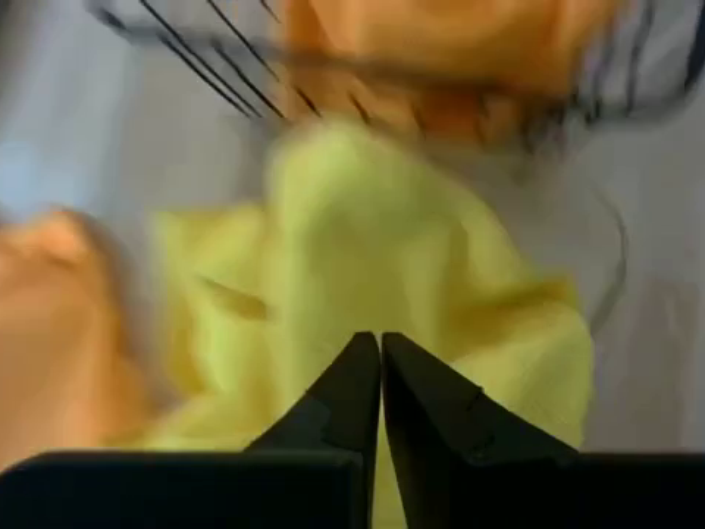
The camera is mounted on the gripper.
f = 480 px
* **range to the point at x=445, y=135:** 27.0 centimetres.
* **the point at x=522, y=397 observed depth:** 13.4 centimetres.
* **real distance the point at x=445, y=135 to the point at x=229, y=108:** 13.6 centimetres.
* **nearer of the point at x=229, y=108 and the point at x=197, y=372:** The point at x=197, y=372.
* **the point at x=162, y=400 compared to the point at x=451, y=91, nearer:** The point at x=451, y=91.
